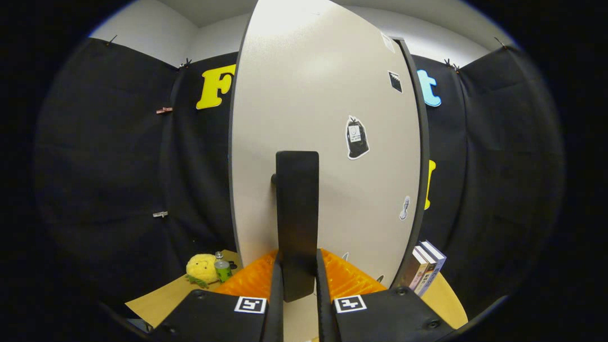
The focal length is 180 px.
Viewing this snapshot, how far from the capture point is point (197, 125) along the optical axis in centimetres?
82.3

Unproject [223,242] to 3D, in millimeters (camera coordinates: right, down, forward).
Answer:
(-418, 429, 836)

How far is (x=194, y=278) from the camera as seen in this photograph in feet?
1.649

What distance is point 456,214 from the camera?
72.8 centimetres

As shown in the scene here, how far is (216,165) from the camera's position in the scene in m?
0.818

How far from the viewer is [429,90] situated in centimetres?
71.8

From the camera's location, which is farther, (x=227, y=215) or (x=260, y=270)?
(x=227, y=215)

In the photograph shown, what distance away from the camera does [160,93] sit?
0.738 meters

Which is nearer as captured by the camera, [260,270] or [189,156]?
[260,270]

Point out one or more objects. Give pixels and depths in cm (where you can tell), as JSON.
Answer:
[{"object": "shoe cabinet door", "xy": [319, 120]}, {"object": "long black handle", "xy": [297, 216]}, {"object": "square black-and-white marker tag", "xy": [251, 303], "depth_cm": 6.0}, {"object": "wooden desk", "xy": [161, 303]}, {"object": "small green bottle", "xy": [222, 269], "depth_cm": 51.4}]

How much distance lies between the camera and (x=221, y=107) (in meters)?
0.804

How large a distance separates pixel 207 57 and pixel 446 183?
1.632 meters

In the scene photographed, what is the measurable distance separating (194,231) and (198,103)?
80.9cm

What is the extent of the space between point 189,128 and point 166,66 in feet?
1.831

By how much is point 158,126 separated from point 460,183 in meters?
1.682

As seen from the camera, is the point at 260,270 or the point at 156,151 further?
the point at 156,151

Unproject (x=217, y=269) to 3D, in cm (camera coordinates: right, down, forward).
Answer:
(-30.7, 40.2, 51.5)

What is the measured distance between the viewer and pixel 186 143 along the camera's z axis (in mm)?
826
